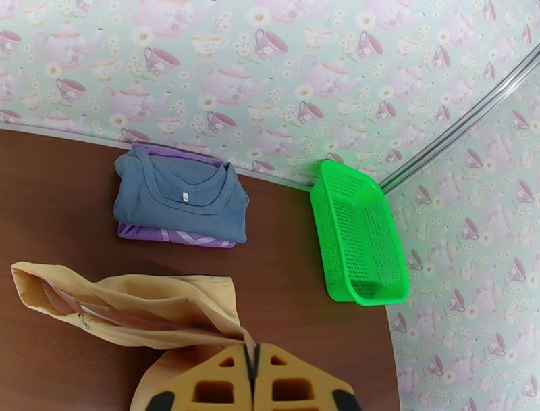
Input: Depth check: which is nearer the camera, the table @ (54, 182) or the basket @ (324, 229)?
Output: the table
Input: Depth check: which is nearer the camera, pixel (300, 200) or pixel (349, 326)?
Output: pixel (349, 326)
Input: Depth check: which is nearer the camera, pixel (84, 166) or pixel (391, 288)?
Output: pixel (84, 166)
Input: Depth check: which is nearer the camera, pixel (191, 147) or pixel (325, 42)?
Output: pixel (325, 42)
